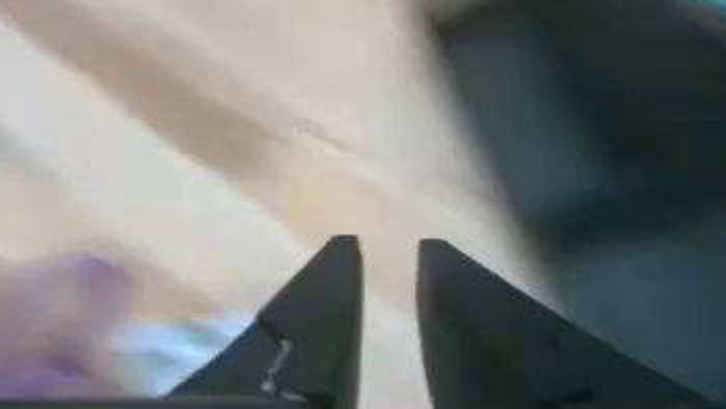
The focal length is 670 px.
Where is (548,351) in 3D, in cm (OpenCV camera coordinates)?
(1.8, 1.5, 7.0)

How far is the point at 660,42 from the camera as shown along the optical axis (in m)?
0.260

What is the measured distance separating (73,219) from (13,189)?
0.041 metres

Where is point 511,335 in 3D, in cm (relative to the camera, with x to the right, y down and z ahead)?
(1.6, 1.4, 7.4)

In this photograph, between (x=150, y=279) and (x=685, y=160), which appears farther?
(x=150, y=279)

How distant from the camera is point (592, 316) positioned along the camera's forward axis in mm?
241

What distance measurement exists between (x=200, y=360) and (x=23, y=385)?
0.287 ft

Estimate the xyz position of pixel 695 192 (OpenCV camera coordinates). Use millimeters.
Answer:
(117, -5, 243)

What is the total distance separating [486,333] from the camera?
0.075 metres

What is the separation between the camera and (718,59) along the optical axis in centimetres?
25.3

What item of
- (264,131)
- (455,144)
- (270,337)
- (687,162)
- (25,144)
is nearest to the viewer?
(270,337)

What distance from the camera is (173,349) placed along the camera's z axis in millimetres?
269

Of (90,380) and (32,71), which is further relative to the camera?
(32,71)

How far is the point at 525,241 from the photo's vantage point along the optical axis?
25.3 centimetres

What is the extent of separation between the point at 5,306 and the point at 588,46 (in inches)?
10.88

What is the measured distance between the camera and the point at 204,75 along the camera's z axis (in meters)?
0.308

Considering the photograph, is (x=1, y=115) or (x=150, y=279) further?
(x=1, y=115)

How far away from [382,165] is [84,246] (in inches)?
5.53

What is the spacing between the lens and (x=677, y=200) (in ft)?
0.802

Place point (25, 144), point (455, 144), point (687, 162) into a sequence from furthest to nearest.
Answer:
1. point (25, 144)
2. point (455, 144)
3. point (687, 162)

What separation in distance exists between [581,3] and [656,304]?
0.397 ft

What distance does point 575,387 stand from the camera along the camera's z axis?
0.063 meters

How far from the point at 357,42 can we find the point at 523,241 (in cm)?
11.2
